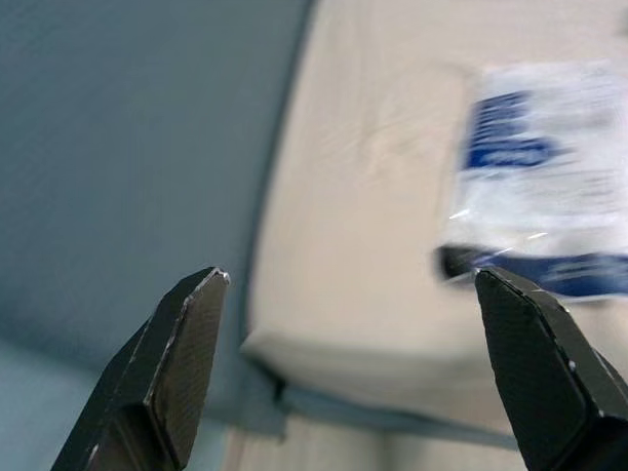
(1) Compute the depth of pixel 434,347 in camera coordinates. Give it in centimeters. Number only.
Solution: 39.2
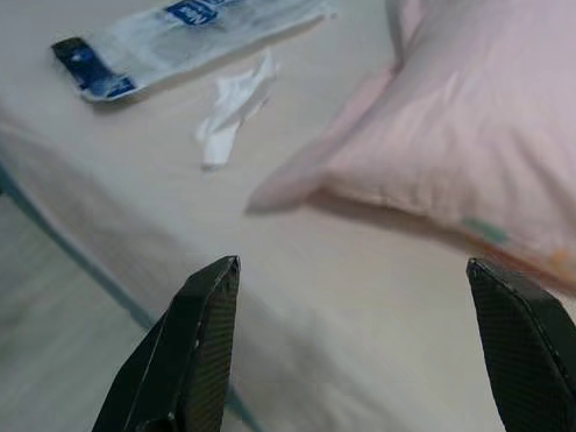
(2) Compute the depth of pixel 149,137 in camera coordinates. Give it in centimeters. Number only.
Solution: 47.6
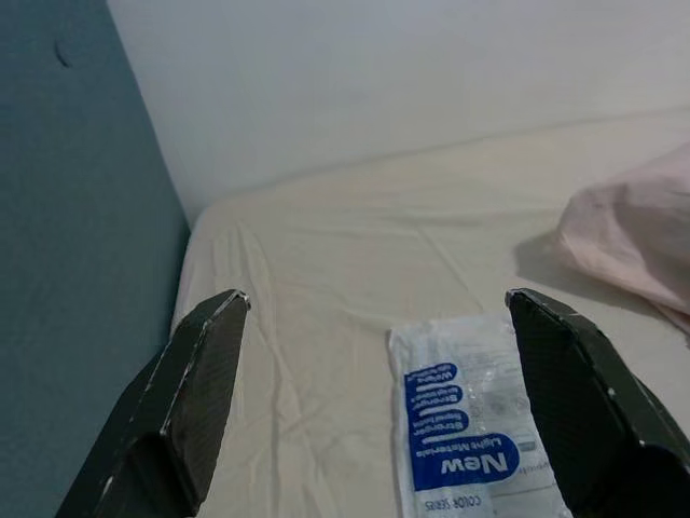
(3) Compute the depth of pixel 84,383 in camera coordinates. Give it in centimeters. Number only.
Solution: 37.1
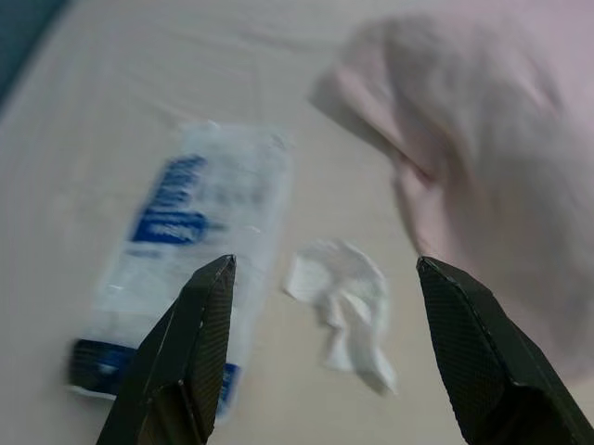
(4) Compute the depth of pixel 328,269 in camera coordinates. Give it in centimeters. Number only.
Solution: 37.2
